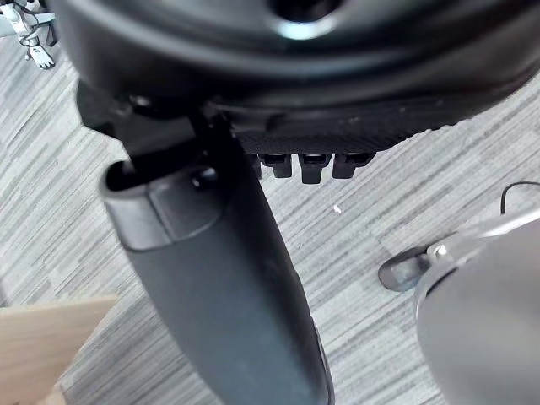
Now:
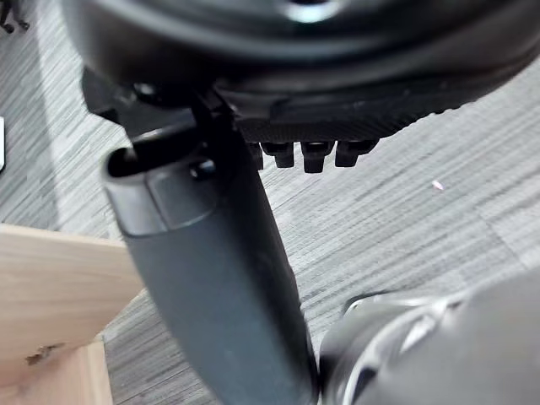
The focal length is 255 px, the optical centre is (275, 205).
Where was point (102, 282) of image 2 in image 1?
[43, 340]
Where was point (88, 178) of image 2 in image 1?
[21, 226]
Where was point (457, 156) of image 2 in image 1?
[351, 182]
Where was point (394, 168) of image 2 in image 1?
[303, 196]
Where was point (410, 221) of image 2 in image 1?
[319, 243]
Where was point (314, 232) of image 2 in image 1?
hidden
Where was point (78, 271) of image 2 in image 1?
[15, 337]
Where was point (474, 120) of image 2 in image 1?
hidden
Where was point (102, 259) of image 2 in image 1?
[36, 321]
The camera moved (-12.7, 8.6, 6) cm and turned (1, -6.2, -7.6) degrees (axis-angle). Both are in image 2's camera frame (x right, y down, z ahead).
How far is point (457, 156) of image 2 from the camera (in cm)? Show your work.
In image 1: (351, 182)
Lens distortion: small
Corrected for the turn = (351, 182) rotated by (-1, 6.2, 7.6) degrees = (384, 198)
Shift in x = 384 - 457 = -73 px
Pixels from centre = 384 - 275 = 109 px
Depth = (focal length * move right - pixels from centre * move ahead) / shift = (255 * (-12.7) - 109 * 6) / (-73) = (-3238.5 - 654) / (-73) = -3892.5 / (-73) = 53.3 cm
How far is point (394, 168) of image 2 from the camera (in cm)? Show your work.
In image 1: (303, 196)
Lens distortion: small
Corrected for the turn = (303, 196) rotated by (-1, 6.2, 7.6) degrees = (332, 206)
Shift in x = 332 - 394 = -62 px
Pixels from centre = 332 - 275 = 57 px
Depth = (focal length * move right - pixels from centre * move ahead) / shift = (255 * (-12.7) - 57 * 6) / (-62) = (-3238.5 - 342) / (-62) = -3580.5 / (-62) = 57.8 cm
